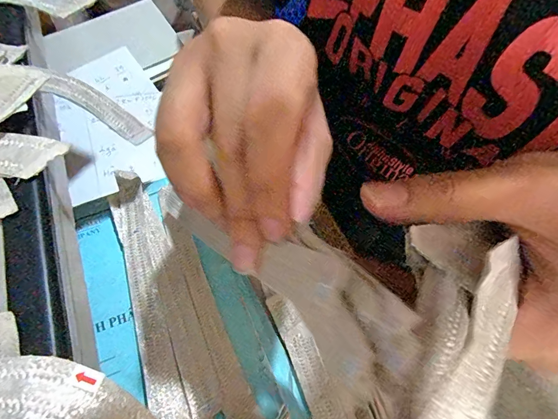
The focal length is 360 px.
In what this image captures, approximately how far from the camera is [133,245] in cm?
25.6

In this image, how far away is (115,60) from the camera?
34.5 centimetres

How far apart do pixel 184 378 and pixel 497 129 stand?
0.770ft

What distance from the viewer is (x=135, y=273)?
0.807 feet

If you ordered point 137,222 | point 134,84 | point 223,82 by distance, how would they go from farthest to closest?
point 134,84 > point 137,222 > point 223,82

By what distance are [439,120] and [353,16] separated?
90mm

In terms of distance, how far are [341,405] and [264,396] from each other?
0.160ft

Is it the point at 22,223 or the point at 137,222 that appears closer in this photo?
the point at 22,223

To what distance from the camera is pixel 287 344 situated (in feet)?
0.795

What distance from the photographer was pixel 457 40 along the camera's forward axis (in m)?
0.204

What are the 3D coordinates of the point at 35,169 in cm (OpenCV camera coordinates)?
(-12.1, -1.9, 16.7)

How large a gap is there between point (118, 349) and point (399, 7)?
27.0cm

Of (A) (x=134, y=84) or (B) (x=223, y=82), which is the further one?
(A) (x=134, y=84)

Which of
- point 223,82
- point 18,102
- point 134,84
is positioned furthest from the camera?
point 134,84

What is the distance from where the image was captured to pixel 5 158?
16.7 cm

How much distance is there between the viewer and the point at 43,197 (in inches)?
6.52

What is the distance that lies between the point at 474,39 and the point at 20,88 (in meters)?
0.240

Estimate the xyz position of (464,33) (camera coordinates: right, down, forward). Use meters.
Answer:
(0.095, -0.090, 0.198)

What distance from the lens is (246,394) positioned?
0.694 feet

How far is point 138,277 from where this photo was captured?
0.245m

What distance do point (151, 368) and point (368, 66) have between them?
0.249 m

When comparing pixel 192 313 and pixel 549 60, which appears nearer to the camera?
pixel 549 60

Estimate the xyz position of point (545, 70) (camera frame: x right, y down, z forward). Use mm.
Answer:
(127, -67, 187)
